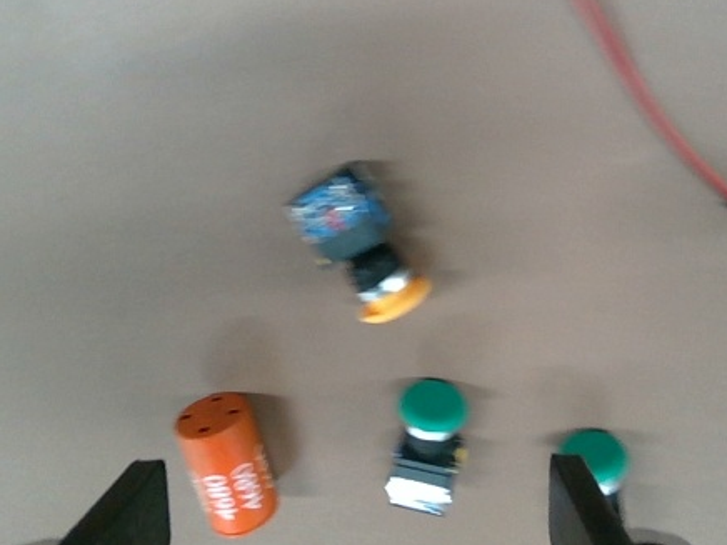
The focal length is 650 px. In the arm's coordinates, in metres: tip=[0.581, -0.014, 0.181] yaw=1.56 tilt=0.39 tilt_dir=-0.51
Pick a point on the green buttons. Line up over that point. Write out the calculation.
Green buttons: pixel (426, 439)
Spot straight below the gripper: (452, 196)
Gap right in the image ≈ -0.011 m
Gap up in the image ≈ -0.135 m
Image right, in the arm's axes = (cos(yaw), sin(yaw)) = (cos(1.56), sin(1.56)) = (0.011, 1.000)
Image up, in the arm's axes = (-sin(yaw), cos(yaw)) = (-1.000, 0.011)
Move = gap right × image right + gap up × image up = -0.011 × (0.011, 1.000) + (-0.135) × (-1.000, 0.011) = (0.135, -0.012) m
Goal = tip + move = (0.581, -0.014) + (0.135, -0.012) = (0.716, -0.026) m
Length of the move = √(0.135² + (-0.012)²) = 0.136 m
Lined up to begin with (within 0.02 m)? 0.136 ≥ 0.02, so no
